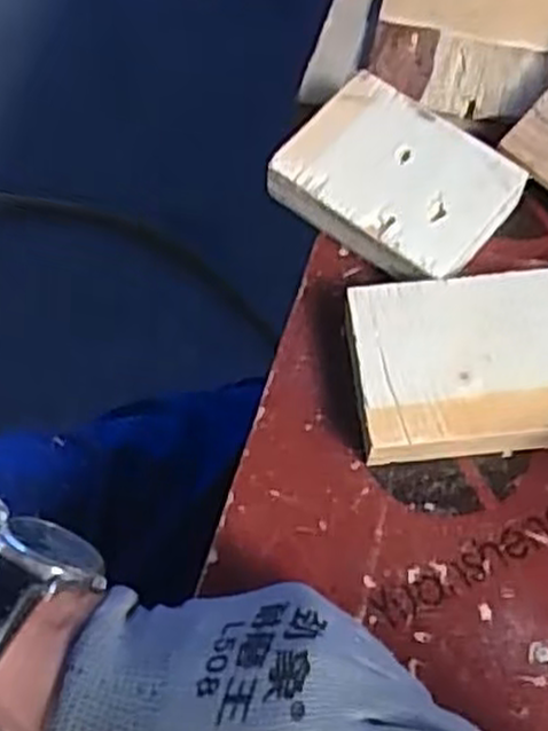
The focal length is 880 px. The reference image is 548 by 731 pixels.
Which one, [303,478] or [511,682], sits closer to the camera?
[511,682]

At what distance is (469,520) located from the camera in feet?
1.11

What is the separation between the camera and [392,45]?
0.45 metres

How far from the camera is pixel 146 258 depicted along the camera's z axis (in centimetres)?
108.7

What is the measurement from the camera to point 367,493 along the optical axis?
1.128 ft

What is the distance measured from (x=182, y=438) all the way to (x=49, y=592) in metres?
0.21

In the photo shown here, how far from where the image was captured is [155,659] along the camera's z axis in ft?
0.88

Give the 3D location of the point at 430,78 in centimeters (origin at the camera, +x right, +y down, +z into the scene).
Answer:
(7.3, -13.1, 42.8)

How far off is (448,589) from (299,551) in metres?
0.06

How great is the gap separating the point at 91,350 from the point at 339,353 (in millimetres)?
842

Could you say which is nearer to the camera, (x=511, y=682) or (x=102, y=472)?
(x=511, y=682)

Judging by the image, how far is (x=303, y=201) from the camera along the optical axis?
0.39 m

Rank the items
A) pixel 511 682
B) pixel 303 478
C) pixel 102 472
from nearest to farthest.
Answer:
pixel 511 682
pixel 303 478
pixel 102 472

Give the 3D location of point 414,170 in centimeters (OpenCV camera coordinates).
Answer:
(6.1, -8.2, 39.2)

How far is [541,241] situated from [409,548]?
0.16 meters

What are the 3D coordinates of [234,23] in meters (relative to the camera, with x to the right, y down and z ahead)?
(-0.053, -0.459, 1.276)

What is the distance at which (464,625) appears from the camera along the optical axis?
0.32 metres

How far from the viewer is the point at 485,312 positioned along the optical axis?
0.36 metres

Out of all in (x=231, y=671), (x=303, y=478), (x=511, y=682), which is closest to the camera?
(x=231, y=671)

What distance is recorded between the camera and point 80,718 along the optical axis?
10.05 inches

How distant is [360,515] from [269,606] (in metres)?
0.07

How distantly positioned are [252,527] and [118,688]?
95mm

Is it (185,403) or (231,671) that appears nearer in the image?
(231,671)
